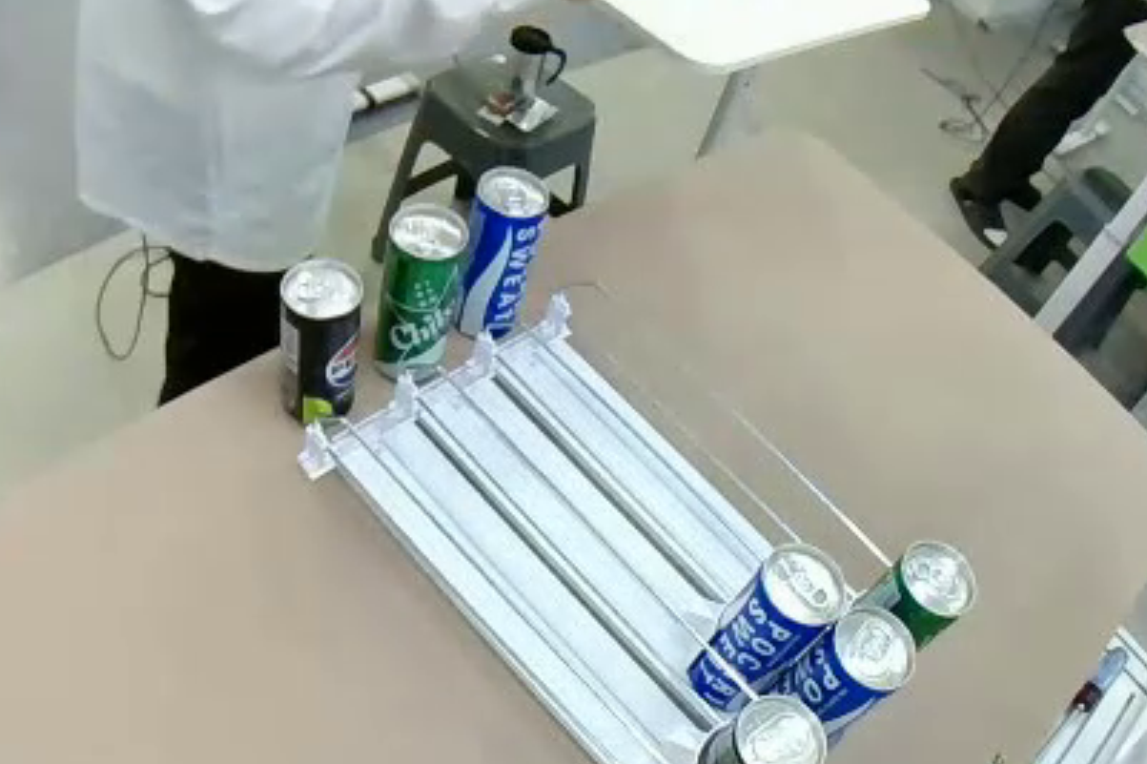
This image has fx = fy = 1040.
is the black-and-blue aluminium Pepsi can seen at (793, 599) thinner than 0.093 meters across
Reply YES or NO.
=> YES
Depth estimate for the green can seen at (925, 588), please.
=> The camera is 0.596 meters from the green can seen at (925, 588).
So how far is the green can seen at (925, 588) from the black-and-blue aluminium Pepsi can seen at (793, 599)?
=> Best guess: 0.090 meters.
